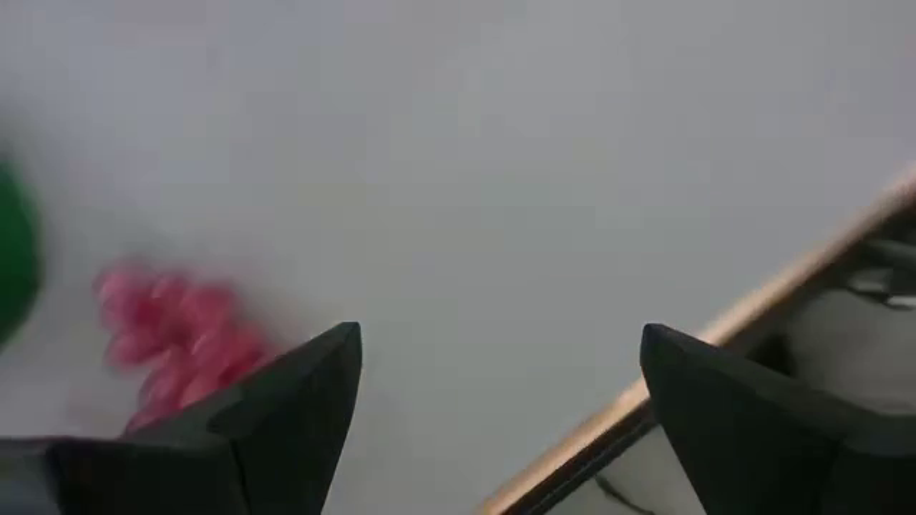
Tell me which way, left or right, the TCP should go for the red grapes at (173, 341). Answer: I'm going with left.
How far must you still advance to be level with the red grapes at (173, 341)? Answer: Approximately 6.9 centimetres.
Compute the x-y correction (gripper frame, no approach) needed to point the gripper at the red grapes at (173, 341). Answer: Move the gripper 12.8 centimetres to the left and 3.9 centimetres down.
